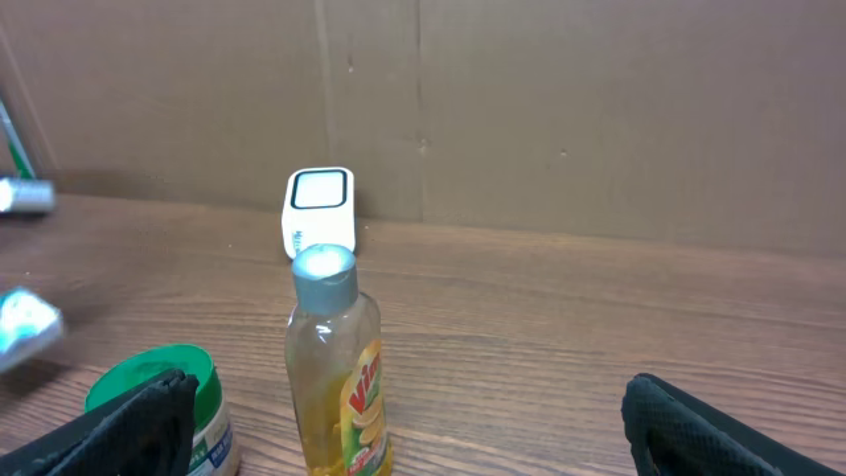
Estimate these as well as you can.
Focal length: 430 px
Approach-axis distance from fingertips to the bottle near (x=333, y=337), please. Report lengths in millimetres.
99 mm
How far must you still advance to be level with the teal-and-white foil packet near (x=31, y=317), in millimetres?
211 mm
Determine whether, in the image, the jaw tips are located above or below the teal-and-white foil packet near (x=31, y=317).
below
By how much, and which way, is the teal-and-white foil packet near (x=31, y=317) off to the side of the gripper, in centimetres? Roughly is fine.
32 cm left
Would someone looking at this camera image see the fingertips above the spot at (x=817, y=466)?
yes
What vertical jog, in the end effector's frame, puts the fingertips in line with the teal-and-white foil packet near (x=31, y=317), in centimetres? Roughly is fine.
13 cm down
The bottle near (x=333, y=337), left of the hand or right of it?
left
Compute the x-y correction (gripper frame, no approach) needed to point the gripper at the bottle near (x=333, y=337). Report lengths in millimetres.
43 mm left and 62 mm down
